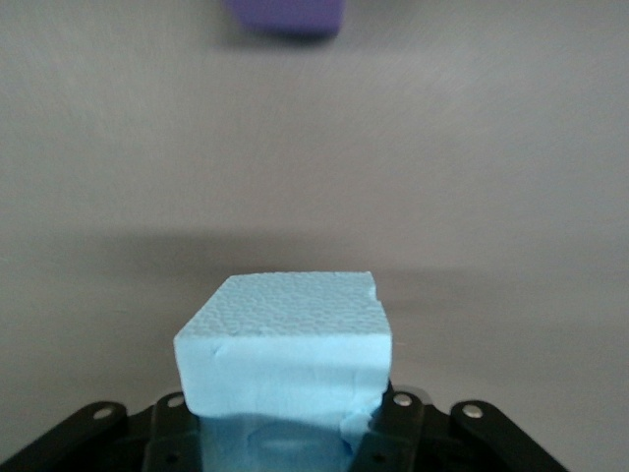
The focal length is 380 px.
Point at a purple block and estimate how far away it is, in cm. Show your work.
Location: (293, 17)
Opposite edges: (237, 17), (341, 17)
Apparent size = 341 - 237 = 104 px
Real size ≈ 6.0 cm
Depth = focal length * real size / apparent size = 380 * 6.0 / 104 = 21.9 cm
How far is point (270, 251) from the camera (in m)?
0.256
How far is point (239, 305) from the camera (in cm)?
13.1
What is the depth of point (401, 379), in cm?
27.2
